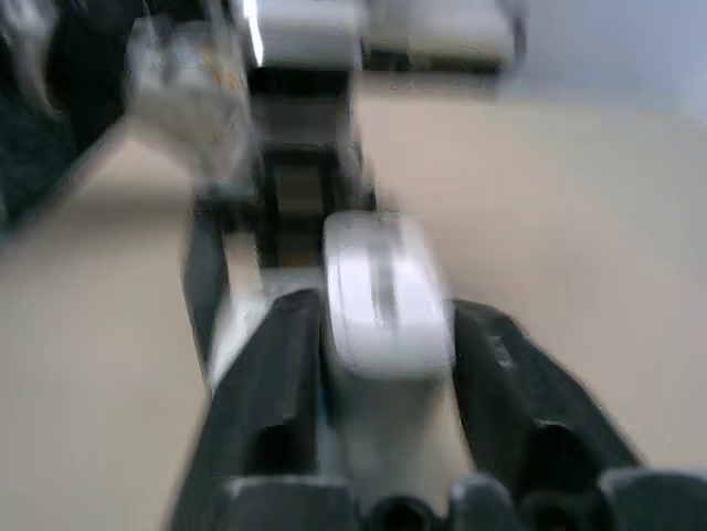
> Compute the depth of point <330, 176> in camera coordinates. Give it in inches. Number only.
6.1
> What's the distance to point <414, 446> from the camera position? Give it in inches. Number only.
3.3
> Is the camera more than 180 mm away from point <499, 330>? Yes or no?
No.
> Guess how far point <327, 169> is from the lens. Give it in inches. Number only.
6.1
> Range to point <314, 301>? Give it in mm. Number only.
92
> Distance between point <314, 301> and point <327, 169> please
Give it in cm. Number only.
7.5
